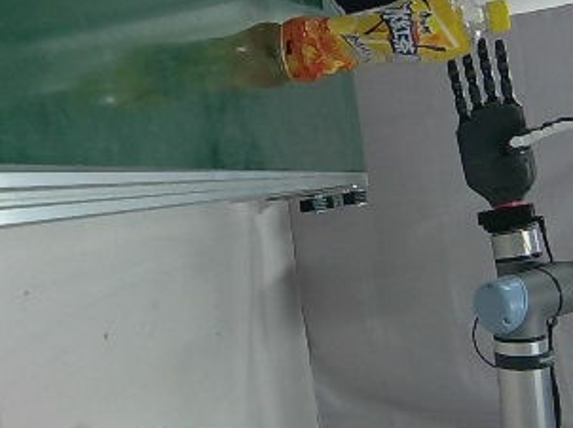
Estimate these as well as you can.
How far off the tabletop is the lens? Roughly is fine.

It's 143 mm up.

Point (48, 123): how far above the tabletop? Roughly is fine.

It's 0 mm up.

